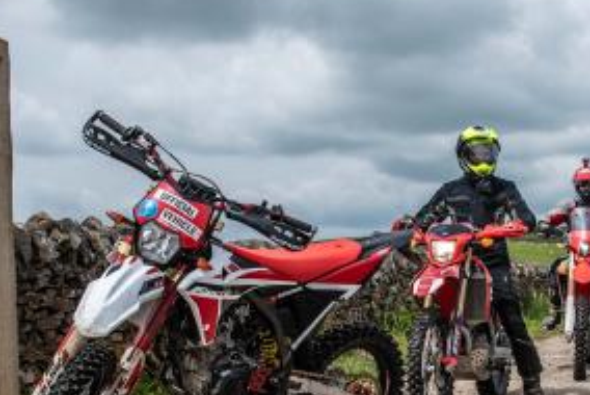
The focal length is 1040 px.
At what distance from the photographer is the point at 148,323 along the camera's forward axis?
16.3ft

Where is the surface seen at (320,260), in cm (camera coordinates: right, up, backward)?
(15, -35, -581)

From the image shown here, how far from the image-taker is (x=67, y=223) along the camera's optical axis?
29.8 ft

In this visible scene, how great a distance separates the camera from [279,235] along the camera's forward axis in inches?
220

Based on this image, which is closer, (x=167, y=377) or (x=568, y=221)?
(x=167, y=377)

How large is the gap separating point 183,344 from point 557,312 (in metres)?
8.28

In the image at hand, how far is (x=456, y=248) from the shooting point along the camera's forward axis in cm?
726

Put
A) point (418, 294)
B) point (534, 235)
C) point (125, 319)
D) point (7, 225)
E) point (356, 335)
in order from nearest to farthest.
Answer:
point (7, 225) < point (125, 319) < point (356, 335) < point (418, 294) < point (534, 235)

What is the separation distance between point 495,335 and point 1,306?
543 centimetres

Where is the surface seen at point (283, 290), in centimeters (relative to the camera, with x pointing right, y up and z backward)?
(-6, -50, -568)

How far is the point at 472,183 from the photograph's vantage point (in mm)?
8210

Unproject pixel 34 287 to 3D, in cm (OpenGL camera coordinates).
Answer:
(-206, -72, -844)

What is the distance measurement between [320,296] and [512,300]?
2734 millimetres

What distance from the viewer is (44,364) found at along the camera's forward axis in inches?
336

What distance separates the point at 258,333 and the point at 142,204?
3.42 feet

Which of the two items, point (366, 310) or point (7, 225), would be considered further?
point (366, 310)

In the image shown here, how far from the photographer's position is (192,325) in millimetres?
5276

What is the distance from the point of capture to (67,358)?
4959 millimetres

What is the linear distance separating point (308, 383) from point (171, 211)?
1331 mm

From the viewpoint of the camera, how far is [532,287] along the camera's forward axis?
2120 centimetres

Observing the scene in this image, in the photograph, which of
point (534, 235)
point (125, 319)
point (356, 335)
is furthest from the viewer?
point (534, 235)

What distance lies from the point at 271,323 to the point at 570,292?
4.67m

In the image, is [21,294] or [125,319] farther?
[21,294]
